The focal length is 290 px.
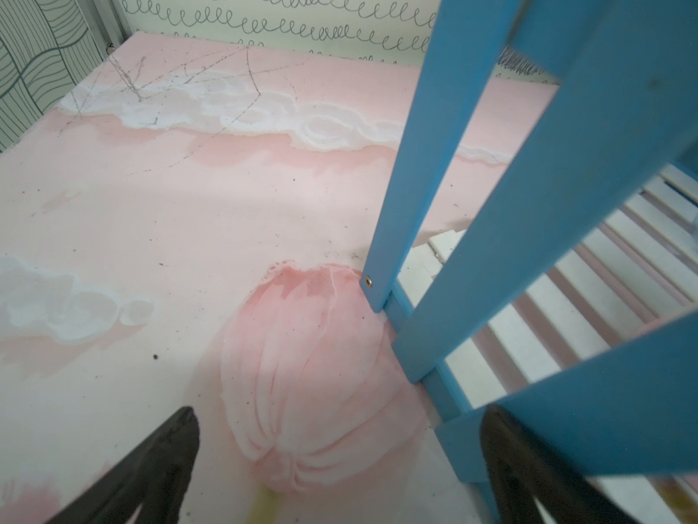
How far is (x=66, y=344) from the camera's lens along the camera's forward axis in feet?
0.462

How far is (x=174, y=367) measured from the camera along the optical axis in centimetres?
14.0

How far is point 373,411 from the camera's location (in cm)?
13.6

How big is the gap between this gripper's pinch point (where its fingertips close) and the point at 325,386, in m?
0.046

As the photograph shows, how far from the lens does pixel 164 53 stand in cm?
30.7

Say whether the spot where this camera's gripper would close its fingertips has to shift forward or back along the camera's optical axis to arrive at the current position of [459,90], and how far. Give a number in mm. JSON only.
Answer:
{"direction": "back", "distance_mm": 17}

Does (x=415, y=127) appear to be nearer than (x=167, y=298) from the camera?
Yes

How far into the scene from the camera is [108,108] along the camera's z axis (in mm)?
246

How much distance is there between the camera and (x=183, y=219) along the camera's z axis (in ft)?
0.624

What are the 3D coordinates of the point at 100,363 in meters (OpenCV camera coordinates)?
(-0.120, 0.046, 0.138)

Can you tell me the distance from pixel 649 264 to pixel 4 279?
379 mm

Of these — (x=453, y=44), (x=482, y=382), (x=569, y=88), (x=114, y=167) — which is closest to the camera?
(x=569, y=88)

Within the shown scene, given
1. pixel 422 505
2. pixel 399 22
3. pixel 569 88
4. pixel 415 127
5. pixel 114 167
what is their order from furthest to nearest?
pixel 399 22
pixel 114 167
pixel 422 505
pixel 415 127
pixel 569 88

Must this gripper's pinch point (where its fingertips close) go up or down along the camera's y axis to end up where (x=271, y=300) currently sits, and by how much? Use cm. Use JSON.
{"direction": "up", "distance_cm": 2.8}

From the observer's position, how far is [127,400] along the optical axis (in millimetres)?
131

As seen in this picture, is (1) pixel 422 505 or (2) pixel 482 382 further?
(2) pixel 482 382

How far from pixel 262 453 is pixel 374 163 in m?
0.201

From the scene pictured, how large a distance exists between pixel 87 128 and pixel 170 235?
13.9 cm

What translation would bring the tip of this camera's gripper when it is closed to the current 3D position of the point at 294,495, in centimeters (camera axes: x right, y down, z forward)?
(-1.8, 3.7, 2.0)

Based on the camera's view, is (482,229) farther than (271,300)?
No

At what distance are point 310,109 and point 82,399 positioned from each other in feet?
0.845

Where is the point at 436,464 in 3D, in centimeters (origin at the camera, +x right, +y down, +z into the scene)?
(3.6, 8.0, 12.7)

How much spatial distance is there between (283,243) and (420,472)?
13.4 cm

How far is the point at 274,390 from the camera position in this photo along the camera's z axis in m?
0.138

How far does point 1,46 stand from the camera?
245 mm

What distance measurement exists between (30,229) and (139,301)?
0.091m

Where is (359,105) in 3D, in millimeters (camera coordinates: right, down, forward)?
(10, -145, 288)
